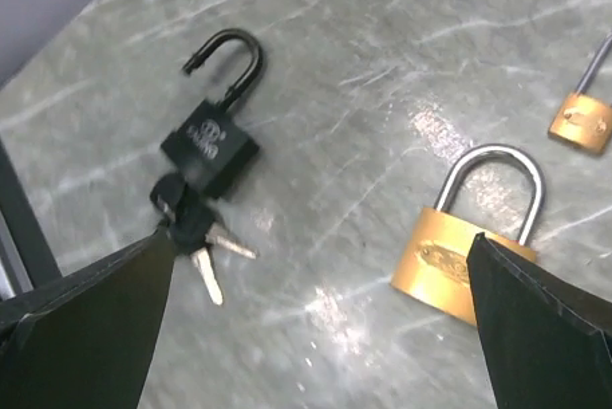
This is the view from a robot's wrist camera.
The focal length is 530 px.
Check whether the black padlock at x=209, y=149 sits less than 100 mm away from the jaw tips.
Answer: No.
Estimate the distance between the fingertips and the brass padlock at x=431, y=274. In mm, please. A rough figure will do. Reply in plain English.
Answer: Around 156 mm, I'd say.
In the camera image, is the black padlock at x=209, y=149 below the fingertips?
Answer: No.
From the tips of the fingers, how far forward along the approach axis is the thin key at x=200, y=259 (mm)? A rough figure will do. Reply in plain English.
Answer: 106 mm more.
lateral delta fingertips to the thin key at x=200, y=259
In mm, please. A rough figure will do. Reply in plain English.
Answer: 87 mm left, roughly.
